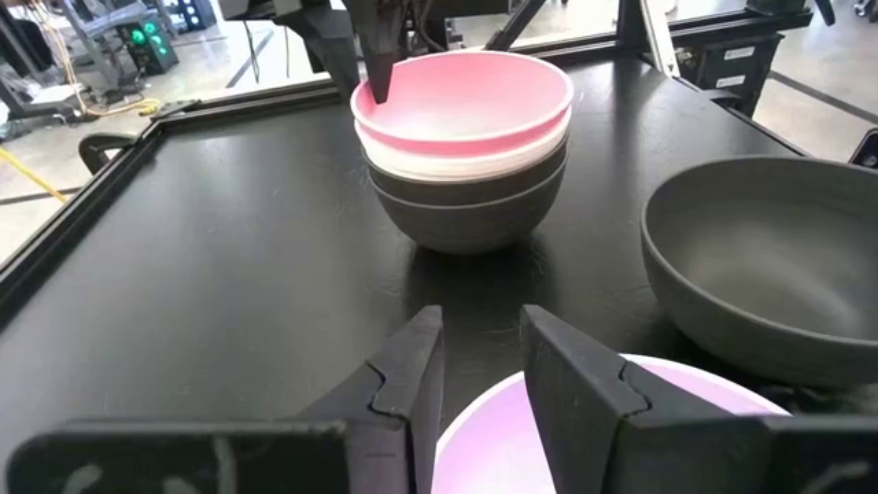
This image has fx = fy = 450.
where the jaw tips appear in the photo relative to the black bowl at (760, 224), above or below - Below.
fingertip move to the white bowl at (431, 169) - 17mm to the left, then 12mm up, then 161mm forward.
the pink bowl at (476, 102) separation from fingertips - 285mm.
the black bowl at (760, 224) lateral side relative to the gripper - Right.
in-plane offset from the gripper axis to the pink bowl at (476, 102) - 16mm to the right, then 47mm up.
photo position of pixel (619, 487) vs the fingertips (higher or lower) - Lower.
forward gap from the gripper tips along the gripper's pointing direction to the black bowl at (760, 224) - 181mm.
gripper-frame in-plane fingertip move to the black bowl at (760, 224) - 197mm to the right, then 26mm down.
